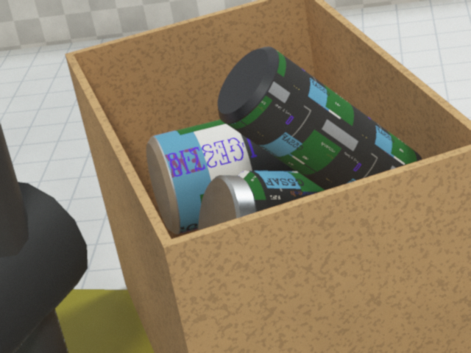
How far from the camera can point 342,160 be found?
666 mm

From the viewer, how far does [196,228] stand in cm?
80.7

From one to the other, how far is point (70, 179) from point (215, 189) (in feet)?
1.429

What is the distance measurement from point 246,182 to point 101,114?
0.364ft

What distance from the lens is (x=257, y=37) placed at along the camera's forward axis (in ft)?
2.906

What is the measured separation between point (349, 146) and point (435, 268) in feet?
0.290

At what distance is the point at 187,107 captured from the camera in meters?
0.894

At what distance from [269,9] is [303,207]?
12.05 inches

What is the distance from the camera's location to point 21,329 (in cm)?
61.0

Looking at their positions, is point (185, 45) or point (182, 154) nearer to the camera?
point (182, 154)

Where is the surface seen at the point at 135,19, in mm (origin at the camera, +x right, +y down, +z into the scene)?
(-129, -203, 1431)

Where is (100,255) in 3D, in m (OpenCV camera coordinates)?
(-0.123, 0.072, 1.007)

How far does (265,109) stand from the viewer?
2.093 ft

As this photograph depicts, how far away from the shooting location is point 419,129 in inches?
28.59

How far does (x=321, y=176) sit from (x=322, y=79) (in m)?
0.239

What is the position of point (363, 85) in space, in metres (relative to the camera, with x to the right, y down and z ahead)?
(0.093, -0.066, 0.809)

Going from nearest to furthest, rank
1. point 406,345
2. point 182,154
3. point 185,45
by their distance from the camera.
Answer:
point 406,345 → point 182,154 → point 185,45

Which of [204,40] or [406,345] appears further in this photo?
[204,40]

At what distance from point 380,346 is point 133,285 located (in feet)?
0.855

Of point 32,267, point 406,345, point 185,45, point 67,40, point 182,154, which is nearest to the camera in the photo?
point 32,267

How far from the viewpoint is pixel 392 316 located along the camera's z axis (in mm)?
667

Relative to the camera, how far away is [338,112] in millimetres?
662

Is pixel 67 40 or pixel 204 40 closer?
pixel 204 40
